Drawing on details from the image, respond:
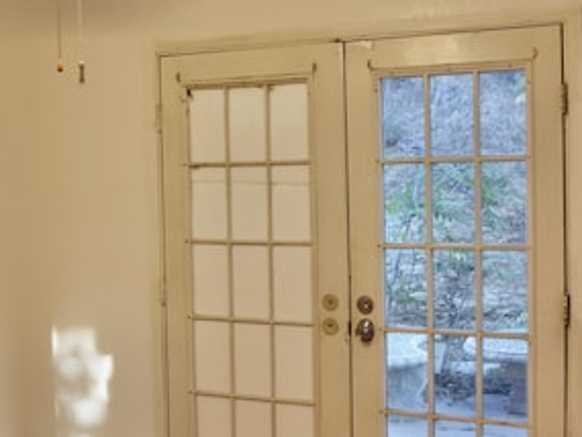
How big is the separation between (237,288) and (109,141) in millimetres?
917

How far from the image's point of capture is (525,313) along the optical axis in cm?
378

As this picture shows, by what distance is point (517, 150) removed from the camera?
3745 millimetres

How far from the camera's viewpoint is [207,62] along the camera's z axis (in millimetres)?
4161

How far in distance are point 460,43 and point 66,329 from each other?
2.22 meters

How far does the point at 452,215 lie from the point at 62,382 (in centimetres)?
202

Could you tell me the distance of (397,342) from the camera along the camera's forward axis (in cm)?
397

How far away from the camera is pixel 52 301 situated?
4.54 meters

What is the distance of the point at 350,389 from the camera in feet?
13.3

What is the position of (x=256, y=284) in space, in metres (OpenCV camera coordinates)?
(-0.15, 0.29, 4.17)

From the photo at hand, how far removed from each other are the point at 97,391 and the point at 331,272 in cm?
131

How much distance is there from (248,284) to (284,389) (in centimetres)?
47

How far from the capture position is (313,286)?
4077 millimetres

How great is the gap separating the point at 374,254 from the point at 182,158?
0.95 meters

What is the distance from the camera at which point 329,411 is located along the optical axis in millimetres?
4082

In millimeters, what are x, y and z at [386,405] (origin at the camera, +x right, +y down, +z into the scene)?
(382, 758, 3996)

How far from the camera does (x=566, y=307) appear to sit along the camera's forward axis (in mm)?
3705

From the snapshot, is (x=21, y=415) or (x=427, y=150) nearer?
(x=427, y=150)

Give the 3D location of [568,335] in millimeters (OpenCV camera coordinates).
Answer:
(1008, 431, 3709)

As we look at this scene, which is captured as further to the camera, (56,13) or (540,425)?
(56,13)
